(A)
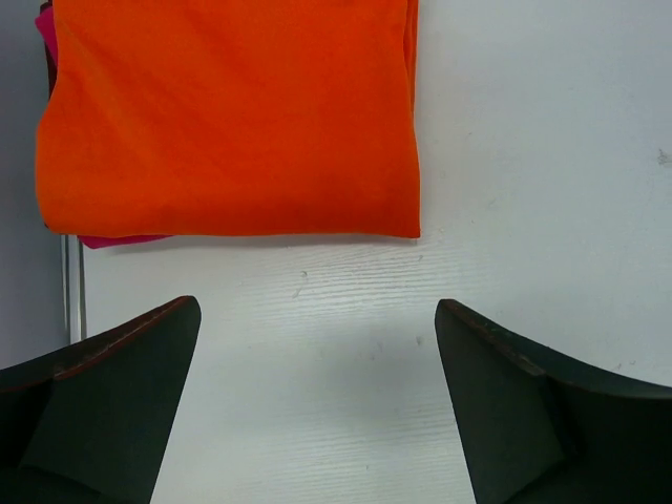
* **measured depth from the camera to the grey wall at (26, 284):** 14.3 inches
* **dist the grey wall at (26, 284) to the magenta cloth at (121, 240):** 4.9 inches
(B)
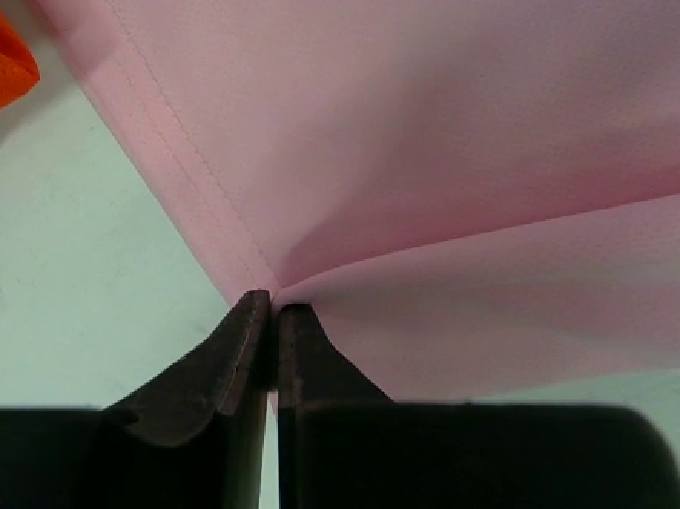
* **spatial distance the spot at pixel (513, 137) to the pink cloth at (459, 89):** 0.6 inches
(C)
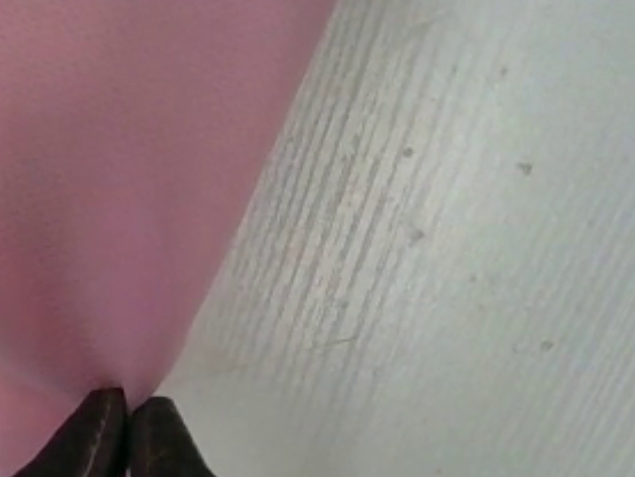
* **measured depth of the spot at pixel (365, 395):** 7.7 inches
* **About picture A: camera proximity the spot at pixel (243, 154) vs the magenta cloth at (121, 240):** The spot at pixel (243, 154)
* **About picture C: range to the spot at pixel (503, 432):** 8.1 inches
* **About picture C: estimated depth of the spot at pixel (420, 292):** 7.6 inches
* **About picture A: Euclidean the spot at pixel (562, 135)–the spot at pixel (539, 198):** 2.1 inches
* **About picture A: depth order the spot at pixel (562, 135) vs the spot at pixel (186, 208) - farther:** The spot at pixel (562, 135)
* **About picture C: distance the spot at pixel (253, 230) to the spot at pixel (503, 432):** 2.9 inches
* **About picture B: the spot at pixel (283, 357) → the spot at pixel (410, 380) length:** 3.0 inches
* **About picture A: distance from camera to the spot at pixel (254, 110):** 10.7 inches
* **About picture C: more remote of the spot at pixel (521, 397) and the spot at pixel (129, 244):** The spot at pixel (521, 397)
